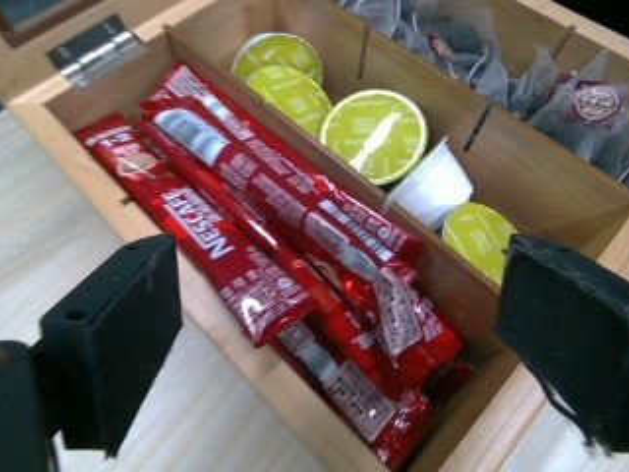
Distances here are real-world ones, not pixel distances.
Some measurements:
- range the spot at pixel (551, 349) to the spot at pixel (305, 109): 0.179 m
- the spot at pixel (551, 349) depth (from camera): 0.082 m
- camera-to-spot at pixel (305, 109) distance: 0.229 m
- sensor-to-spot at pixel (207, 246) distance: 0.145 m
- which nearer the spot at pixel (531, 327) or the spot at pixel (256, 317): the spot at pixel (531, 327)
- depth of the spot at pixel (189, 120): 0.165 m
